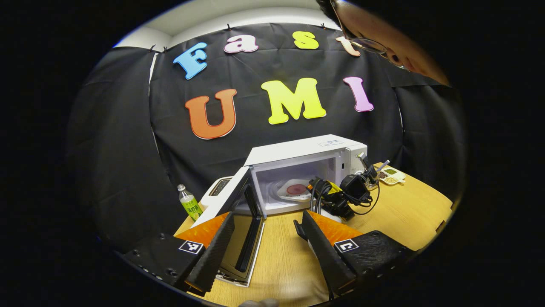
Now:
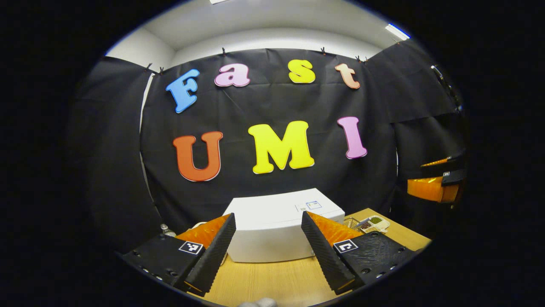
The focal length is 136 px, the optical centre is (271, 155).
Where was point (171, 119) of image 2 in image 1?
[181, 85]
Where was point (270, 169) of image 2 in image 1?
[285, 119]
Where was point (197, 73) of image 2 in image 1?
[205, 45]
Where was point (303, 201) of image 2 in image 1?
[324, 140]
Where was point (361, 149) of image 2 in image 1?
[368, 104]
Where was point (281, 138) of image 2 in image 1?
[293, 91]
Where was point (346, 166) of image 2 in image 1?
[356, 118]
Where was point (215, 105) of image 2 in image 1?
[226, 68]
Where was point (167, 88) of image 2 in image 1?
[175, 60]
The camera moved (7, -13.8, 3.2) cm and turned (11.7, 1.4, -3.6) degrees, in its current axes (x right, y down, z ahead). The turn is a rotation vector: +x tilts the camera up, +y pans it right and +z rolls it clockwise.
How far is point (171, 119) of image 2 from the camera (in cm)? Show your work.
Match in image 1: (181, 85)
Lens distortion: too large to triangulate
Depth ≈ 60.4 cm
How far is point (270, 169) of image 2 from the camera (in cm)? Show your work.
Match in image 1: (285, 119)
Lens distortion: too large to triangulate
Depth ≈ 70.4 cm
